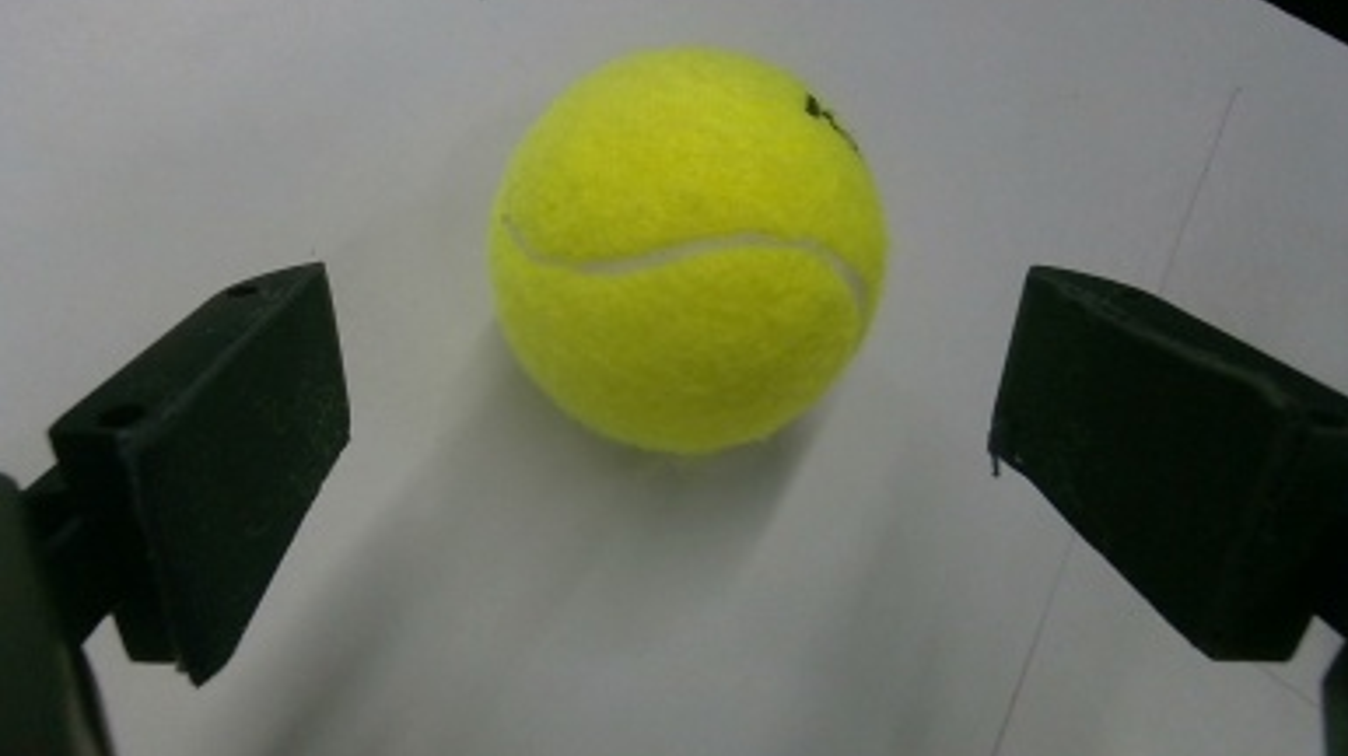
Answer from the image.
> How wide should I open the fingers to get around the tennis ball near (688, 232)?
Edge to edge, the tennis ball near (688, 232) spans 6.1 cm.
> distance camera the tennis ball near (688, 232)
The camera is separated from the tennis ball near (688, 232) by 10.1 cm.
